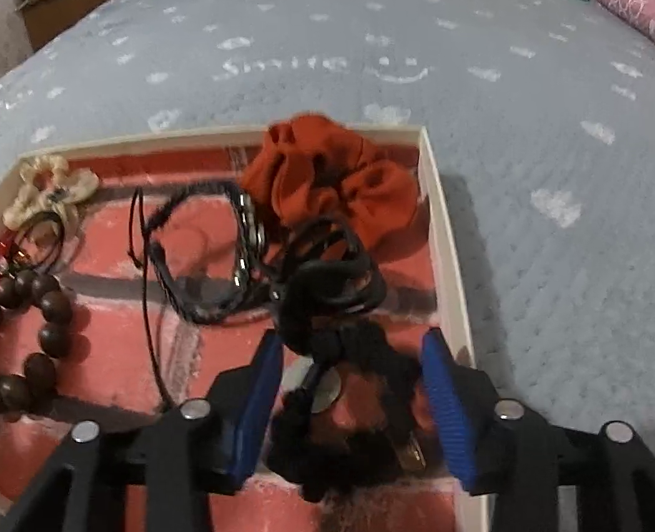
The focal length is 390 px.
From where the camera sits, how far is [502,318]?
0.17 meters

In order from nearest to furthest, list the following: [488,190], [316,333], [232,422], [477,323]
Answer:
1. [232,422]
2. [316,333]
3. [477,323]
4. [488,190]

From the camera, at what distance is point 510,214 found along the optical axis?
0.722 feet

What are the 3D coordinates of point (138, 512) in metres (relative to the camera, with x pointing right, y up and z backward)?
(-0.080, -0.105, -0.123)

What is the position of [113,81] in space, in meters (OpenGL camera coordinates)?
(-0.295, 0.241, -0.418)

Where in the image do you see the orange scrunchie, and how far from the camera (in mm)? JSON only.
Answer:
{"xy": [331, 188], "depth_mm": 188}

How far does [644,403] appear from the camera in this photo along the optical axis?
13.2 cm

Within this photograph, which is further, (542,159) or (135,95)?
(135,95)

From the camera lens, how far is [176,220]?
22.6 centimetres

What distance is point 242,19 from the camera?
0.55 metres

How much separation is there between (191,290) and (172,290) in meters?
0.01

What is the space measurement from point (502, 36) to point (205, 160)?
1.591 ft

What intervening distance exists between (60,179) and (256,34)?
14.81 inches

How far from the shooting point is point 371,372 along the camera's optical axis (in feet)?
0.50

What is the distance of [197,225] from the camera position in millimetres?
222

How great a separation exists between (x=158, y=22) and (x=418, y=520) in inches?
34.01

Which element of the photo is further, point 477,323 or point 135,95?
point 135,95

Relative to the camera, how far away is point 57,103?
39.9 cm
